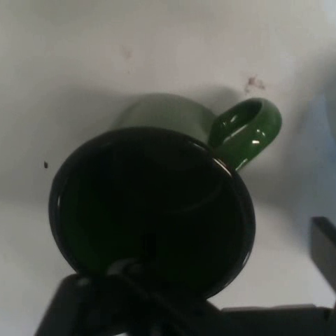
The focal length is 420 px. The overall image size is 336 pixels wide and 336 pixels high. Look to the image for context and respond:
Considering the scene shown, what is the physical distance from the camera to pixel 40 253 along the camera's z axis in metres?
0.286

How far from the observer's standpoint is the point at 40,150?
0.251m

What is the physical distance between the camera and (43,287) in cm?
29.9

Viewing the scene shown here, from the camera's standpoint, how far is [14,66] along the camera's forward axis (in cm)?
23.0

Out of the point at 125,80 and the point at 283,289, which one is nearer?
the point at 125,80

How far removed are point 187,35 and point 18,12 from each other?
0.288 ft

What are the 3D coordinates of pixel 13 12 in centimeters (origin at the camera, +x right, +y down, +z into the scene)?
(-7.9, -8.0, 21.8)

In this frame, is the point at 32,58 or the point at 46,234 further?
the point at 46,234

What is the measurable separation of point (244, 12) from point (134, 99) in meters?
0.070

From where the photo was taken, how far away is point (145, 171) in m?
0.220

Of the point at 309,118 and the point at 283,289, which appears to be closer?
the point at 309,118

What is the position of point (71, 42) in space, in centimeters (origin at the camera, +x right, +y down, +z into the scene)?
(-5.1, -6.6, 22.0)

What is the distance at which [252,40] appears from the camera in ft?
0.688

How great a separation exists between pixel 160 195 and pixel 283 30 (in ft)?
0.332

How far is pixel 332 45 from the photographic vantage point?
0.207 m

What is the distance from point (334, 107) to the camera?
8.65 inches

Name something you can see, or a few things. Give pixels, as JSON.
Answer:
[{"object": "green mug", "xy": [148, 209]}]
